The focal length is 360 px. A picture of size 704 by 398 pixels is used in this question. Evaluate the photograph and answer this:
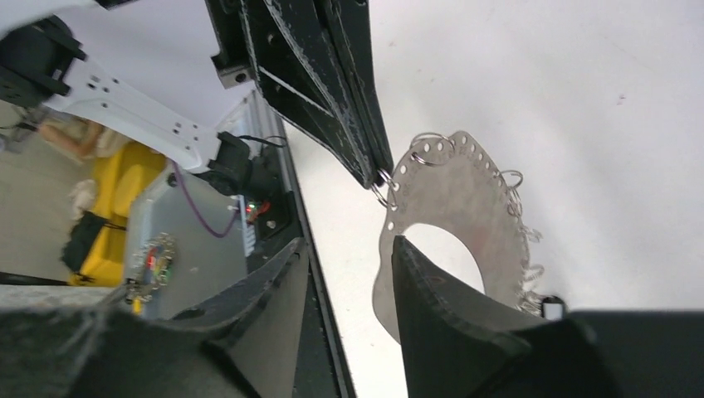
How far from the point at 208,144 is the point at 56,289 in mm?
2303

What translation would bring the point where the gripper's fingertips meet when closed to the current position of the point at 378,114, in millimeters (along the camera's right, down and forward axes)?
(13, -57, 11)

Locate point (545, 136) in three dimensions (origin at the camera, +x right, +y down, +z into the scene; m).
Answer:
(0.214, -0.073, 0.396)

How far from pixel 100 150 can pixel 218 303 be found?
3142 millimetres

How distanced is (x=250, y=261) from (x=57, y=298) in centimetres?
224.0

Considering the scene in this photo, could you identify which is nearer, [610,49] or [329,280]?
[610,49]

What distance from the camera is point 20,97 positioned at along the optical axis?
14.77 inches

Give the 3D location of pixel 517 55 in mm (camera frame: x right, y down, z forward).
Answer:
(210, -187, 453)

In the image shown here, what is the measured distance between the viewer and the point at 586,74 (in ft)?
1.29

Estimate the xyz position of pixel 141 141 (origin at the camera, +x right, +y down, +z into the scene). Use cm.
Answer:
(-29.0, -8.4, 48.9)

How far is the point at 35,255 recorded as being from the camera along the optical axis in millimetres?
2213

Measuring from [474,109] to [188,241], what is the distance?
630 mm

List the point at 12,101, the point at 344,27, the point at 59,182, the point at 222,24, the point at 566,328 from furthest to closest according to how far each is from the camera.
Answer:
the point at 59,182, the point at 12,101, the point at 222,24, the point at 344,27, the point at 566,328

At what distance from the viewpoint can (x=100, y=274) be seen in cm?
219.2

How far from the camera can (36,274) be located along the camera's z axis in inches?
85.64

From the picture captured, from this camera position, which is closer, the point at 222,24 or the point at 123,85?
the point at 222,24

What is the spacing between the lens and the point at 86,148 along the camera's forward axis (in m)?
2.67

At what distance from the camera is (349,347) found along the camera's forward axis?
1.469ft

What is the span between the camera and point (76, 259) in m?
2.22

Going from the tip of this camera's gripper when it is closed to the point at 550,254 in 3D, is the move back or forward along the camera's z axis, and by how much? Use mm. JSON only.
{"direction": "forward", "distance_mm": 201}

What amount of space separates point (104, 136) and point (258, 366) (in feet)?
10.25

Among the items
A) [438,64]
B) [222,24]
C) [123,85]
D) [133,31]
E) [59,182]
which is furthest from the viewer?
[59,182]

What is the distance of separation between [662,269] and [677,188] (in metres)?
0.07

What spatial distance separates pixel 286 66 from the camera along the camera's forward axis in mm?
174

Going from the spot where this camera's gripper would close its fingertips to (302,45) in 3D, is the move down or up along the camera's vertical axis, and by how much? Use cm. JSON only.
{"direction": "up", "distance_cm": 8.1}

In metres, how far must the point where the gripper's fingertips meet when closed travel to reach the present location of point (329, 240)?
0.39
